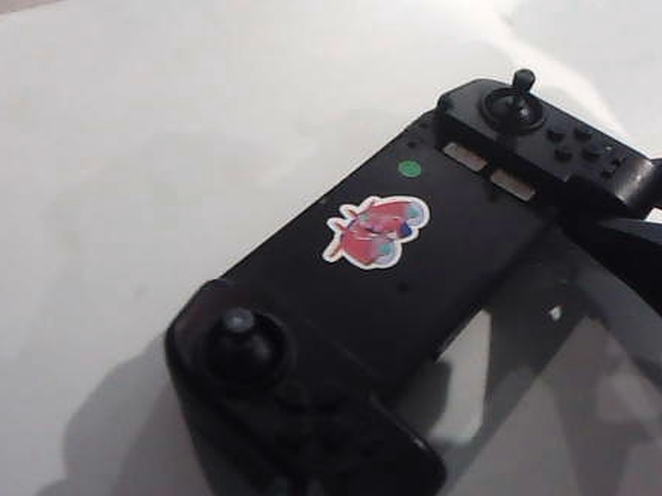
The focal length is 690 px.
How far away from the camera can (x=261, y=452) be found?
0.22 meters

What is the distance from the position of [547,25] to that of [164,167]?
0.26 m

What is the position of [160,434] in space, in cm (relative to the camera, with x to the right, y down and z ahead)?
(-6.1, 6.7, 25.2)

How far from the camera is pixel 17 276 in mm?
276

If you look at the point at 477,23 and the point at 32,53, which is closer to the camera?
the point at 32,53

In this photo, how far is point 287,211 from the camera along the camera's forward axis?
1.031ft

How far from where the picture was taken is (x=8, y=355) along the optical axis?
0.26 metres

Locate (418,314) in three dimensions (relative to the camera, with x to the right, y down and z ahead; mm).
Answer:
(34, 26, 264)

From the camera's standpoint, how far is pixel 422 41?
1.293ft

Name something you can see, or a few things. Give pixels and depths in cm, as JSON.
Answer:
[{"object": "pinkish sticker", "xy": [378, 229], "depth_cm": 28.2}, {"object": "round cap", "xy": [243, 339], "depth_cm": 22.7}]

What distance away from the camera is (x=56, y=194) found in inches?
11.77

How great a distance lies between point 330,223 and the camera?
0.28 meters

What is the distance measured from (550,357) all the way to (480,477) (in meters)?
0.06

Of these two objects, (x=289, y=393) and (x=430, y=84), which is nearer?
(x=289, y=393)

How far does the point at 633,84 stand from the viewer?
0.41m

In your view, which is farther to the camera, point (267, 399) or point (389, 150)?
point (389, 150)

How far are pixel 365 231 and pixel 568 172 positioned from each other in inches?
3.94

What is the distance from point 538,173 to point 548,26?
15.8 centimetres
